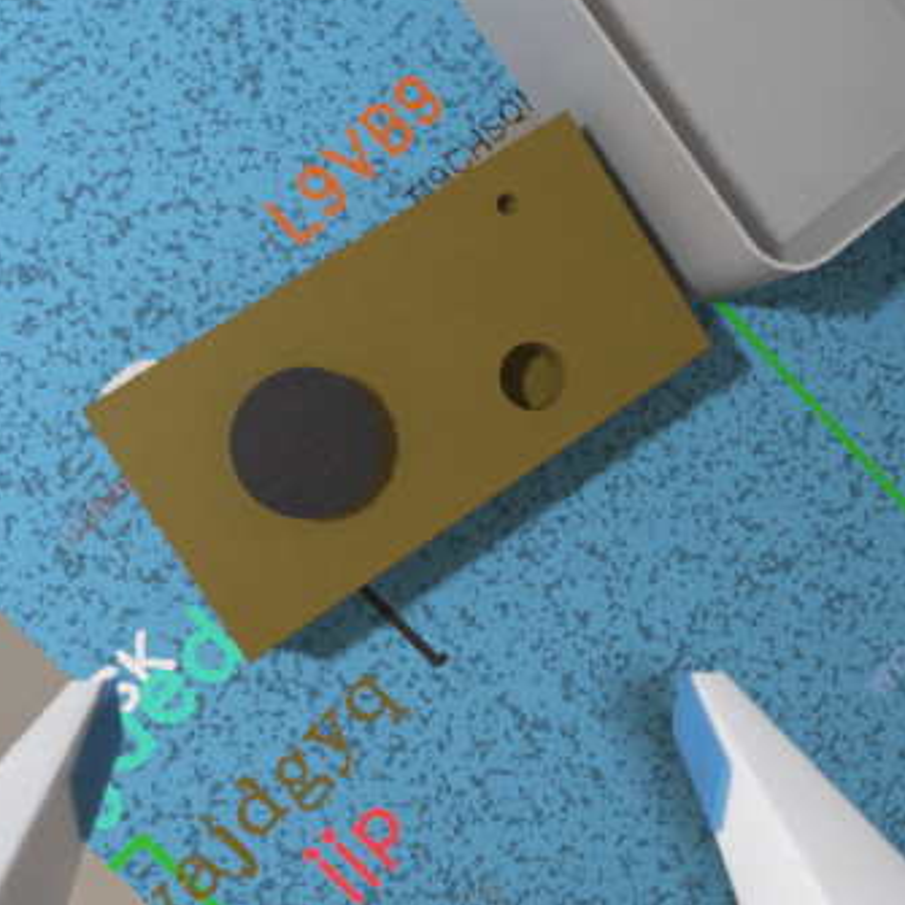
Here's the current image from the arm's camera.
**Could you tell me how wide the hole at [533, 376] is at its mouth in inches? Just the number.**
0.8

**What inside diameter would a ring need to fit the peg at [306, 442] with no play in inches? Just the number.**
1.7

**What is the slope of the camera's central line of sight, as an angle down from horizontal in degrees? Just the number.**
77

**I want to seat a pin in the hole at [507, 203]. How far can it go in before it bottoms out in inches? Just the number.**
0.2

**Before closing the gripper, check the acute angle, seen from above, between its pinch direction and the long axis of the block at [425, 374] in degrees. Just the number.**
33

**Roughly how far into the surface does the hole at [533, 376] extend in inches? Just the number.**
0.6

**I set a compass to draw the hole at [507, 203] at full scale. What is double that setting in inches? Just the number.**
0.3

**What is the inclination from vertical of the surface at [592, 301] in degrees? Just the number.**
90

